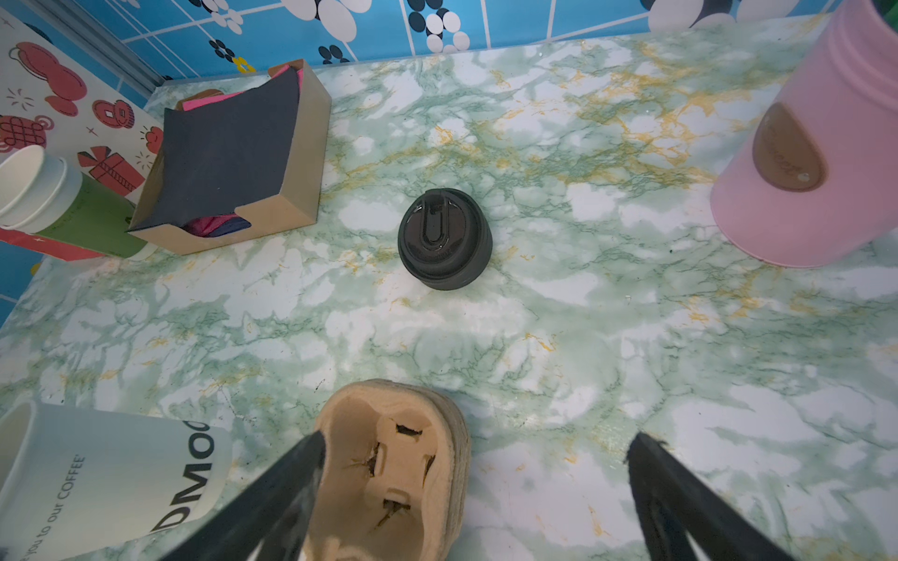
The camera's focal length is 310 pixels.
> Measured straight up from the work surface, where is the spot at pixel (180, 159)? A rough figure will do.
Its height is 5 centimeters.
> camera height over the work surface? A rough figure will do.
It's 28 centimeters up.
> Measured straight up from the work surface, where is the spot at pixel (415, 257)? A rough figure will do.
Its height is 3 centimeters.
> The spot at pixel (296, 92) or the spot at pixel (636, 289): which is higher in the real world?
It's the spot at pixel (296, 92).
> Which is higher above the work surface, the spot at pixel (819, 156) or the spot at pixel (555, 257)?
It's the spot at pixel (819, 156).
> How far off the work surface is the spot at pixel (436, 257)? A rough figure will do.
It's 3 centimeters up.
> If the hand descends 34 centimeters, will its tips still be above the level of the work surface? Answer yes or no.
No.
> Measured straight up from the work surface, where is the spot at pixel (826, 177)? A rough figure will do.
It's 9 centimeters up.
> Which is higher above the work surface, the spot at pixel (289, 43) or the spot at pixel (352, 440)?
The spot at pixel (352, 440) is higher.
